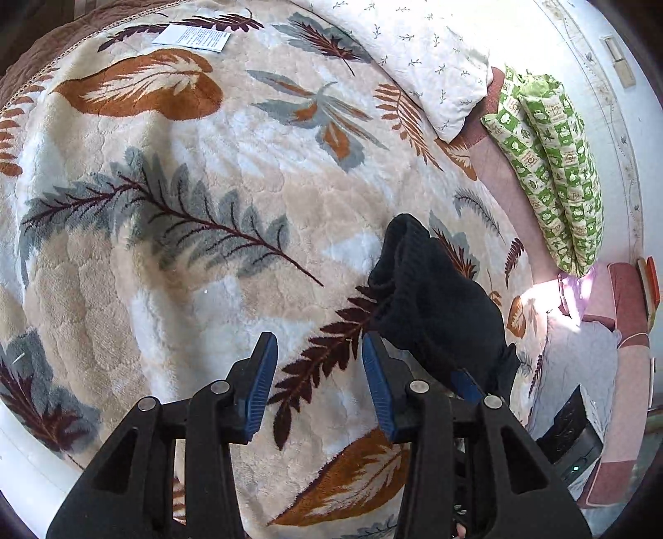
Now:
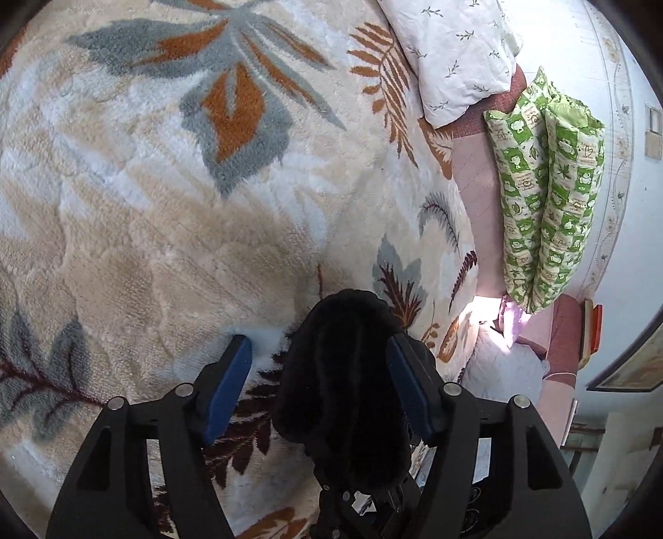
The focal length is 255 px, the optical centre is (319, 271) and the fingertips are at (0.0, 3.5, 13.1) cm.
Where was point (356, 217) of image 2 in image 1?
[408, 196]
